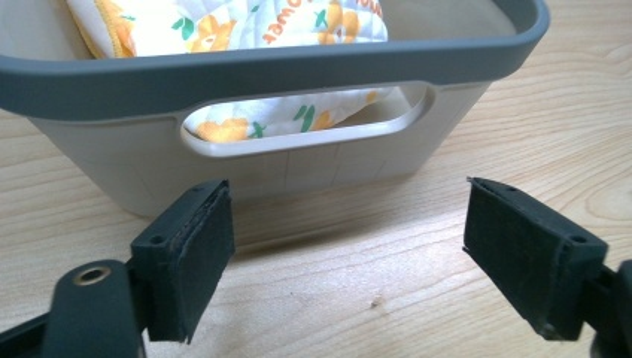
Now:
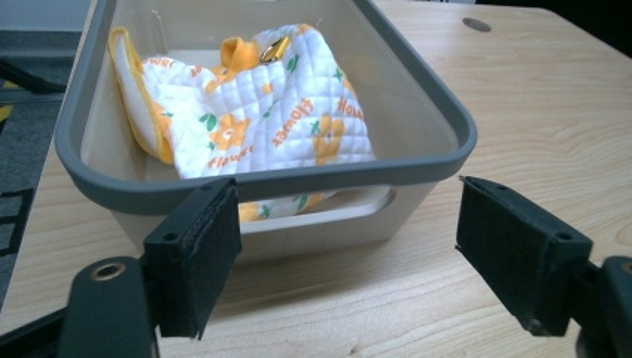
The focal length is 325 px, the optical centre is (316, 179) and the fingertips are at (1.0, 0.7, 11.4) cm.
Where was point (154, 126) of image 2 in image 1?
[108, 29]
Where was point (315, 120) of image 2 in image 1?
[320, 8]
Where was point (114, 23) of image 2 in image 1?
out of view
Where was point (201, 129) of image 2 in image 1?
[175, 38]
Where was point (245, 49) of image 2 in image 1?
out of view
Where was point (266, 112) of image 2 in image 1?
[255, 6]
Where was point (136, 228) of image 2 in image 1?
[75, 146]
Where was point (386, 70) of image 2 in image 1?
out of view
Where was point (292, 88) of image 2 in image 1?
out of view
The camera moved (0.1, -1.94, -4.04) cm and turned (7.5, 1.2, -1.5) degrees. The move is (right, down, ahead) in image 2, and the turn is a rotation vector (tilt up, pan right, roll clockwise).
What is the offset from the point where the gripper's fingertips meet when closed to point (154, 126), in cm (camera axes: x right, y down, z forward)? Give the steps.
Match in image 1: (108, 29)
Lens distortion: small
Without the rotation = (108, 29) rotated by (-7.5, -1.2, 1.5) degrees = (112, 71)
Parallax in y = 71 − 126 = -55 px
Pixels from centre = 71 − 179 = -108 px
Depth = (focal length × move down − pixels from centre × move ahead) / parallax = (325 × (-1.94) − (-108) × (-4.04)) / (-55) = (-630.5 − 436.32) / (-55) = -1066.82 / (-55) = 19.4 cm
Right of the camera = (x − centre x) × depth / focal length = (154 − 316) × 19.4 / 325 = -9.7 cm
Down from the camera = (y − centre y) × depth / focal length = (126 − 179) × 19.4 / 325 = -3.2 cm
Offset = (right, down, depth) − fingertips = (-9.7, -3.2, 19.4) − (1.0, 0.7, 11.4) = (-10.7, -3.9, 8.0) cm
Between the fingers? no
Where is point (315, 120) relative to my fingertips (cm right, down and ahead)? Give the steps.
Match in image 1: (320, 8)
Lens distortion: small
Without the rotation = (320, 8) rotated by (-7.5, -1.2, 1.5) degrees = (317, 59)
Parallax in y = 59 − 120 = -61 px
Pixels from centre = 59 − 179 = -120 px
Depth = (focal length × move down − pixels from centre × move ahead) / parallax = (325 × (-1.94) − (-120) × (-4.04)) / (-61) = (-630.5 − 484.8) / (-61) = -1115.3 / (-61) = 18.3 cm
Right of the camera = (x − centre x) × depth / focal length = (315 − 316) × 18.3 / 325 = -0.1 cm
Down from the camera = (y − centre y) × depth / focal length = (120 − 179) × 18.3 / 325 = -3.3 cm
Offset = (right, down, depth) − fingertips = (-0.1, -3.3, 18.3) − (1.0, 0.7, 11.4) = (-1.1, -4.0, 6.9) cm
Between the fingers? no
